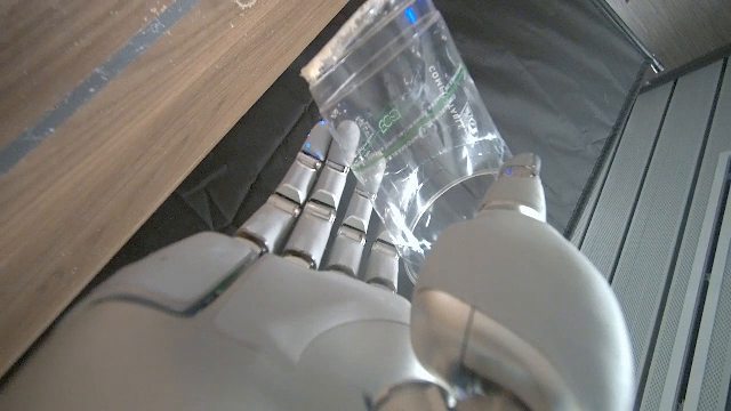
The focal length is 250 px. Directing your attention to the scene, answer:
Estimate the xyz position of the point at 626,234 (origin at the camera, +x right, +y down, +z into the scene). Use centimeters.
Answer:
(130.3, 9.4, 128.8)

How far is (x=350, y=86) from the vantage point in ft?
0.332

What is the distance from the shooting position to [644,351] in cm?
98.0

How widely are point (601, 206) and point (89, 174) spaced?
2050mm

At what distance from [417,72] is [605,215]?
1.858m

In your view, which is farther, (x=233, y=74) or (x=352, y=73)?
(x=233, y=74)

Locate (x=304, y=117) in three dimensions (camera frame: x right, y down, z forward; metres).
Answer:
(-0.144, -0.200, 0.562)

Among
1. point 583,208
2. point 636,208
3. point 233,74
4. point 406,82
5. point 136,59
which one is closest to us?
point 406,82

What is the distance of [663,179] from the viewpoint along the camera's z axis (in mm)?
1320

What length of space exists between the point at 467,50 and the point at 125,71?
724 millimetres

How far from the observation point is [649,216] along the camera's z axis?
4.147 ft

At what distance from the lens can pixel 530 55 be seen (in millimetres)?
745

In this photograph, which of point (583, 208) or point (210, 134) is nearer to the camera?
point (210, 134)

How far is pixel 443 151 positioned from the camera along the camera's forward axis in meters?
0.108

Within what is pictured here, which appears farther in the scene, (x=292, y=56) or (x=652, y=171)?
(x=652, y=171)

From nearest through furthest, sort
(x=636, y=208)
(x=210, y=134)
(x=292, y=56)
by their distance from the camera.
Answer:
(x=210, y=134) → (x=292, y=56) → (x=636, y=208)

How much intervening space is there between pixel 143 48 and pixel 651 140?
2.273 meters

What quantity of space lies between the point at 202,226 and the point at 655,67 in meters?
1.469

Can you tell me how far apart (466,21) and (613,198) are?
55.55 inches

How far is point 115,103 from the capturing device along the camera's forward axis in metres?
0.291

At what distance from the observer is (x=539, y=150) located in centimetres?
72.7

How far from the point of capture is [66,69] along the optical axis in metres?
0.229

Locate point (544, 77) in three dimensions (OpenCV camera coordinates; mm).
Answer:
(518, -377, 752)
